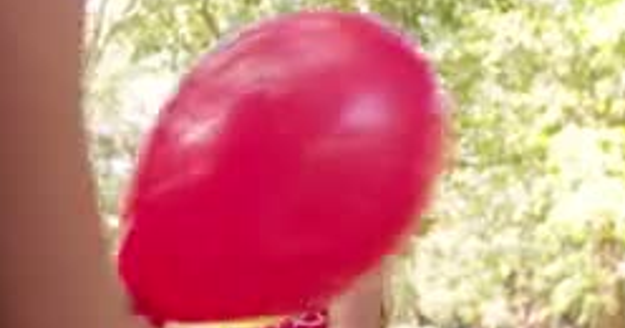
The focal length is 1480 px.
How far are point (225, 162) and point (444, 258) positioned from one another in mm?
38872

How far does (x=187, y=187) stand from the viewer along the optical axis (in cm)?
155

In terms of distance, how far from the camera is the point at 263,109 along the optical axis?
157cm

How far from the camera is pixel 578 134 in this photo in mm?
20485

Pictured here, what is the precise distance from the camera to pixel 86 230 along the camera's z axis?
0.73m

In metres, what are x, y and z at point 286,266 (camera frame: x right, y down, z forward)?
(-0.03, 0.10, 1.47)

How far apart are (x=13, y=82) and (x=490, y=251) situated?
30.2m

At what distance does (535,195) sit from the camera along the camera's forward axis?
22.4m

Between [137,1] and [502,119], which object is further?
[502,119]

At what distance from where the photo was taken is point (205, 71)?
1.74 meters

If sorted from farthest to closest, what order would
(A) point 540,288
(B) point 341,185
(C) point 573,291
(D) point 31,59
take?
(A) point 540,288 → (C) point 573,291 → (B) point 341,185 → (D) point 31,59

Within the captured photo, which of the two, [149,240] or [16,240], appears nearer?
[16,240]

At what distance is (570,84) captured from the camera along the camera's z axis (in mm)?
20936

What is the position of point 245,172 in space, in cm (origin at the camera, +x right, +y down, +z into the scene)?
(-7, 1, 153)

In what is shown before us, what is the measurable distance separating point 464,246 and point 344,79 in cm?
3338

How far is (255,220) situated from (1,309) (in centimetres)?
76

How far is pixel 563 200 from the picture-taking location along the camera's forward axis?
2119 centimetres

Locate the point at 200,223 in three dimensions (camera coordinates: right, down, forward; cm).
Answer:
(-11, 6, 151)

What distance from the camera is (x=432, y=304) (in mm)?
54547

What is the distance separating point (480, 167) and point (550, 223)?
1.80m

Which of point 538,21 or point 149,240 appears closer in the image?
point 149,240

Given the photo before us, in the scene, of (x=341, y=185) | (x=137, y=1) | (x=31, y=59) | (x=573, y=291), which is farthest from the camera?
(x=573, y=291)

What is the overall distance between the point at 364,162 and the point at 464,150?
1929 centimetres
